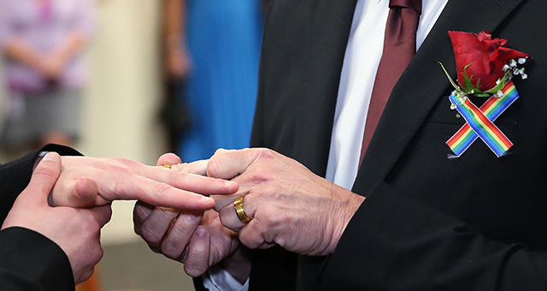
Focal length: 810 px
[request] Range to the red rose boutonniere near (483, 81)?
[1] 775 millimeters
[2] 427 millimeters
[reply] 1
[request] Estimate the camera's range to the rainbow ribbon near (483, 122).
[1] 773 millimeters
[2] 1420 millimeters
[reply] 1
